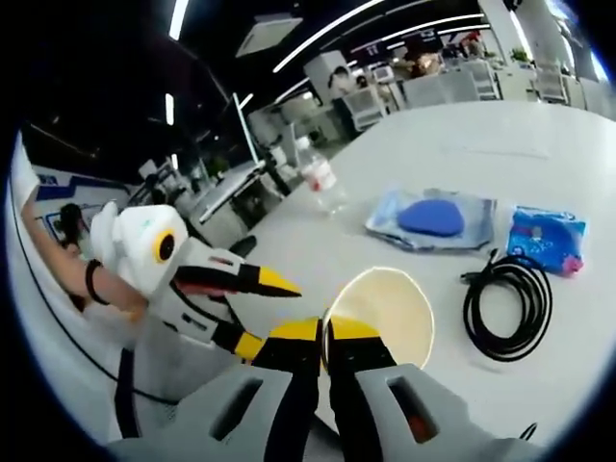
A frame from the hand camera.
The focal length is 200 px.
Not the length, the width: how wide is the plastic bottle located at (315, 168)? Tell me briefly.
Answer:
Maybe 57 mm.
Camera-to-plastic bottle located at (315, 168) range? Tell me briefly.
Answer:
It's 388 mm away.
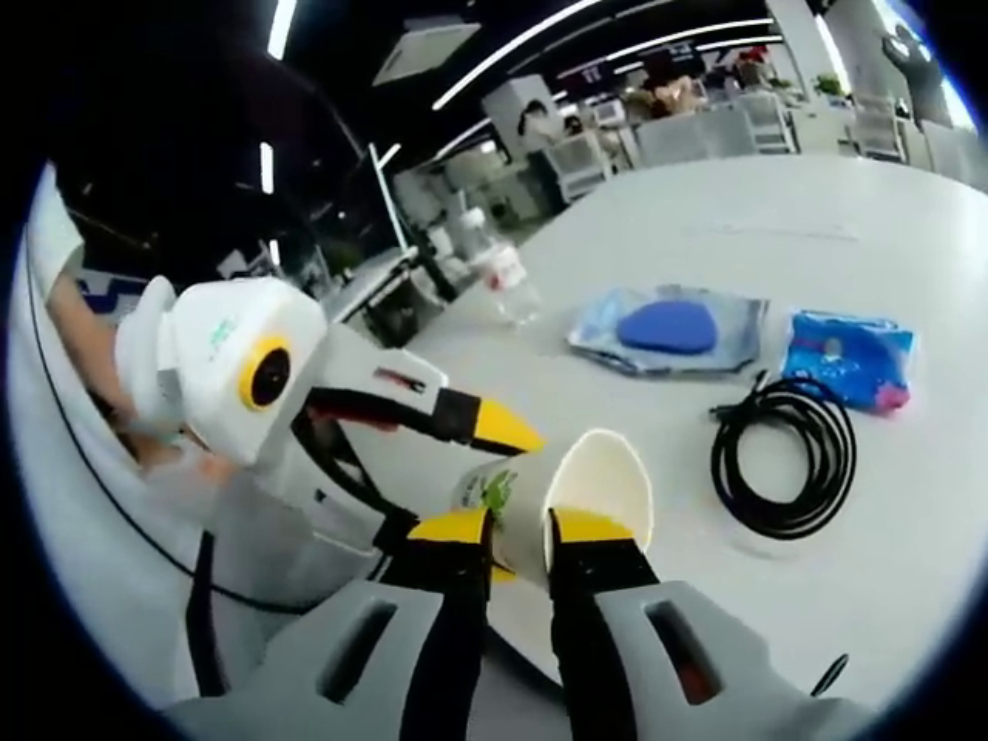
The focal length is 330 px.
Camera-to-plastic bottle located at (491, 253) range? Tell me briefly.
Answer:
It's 407 mm away.
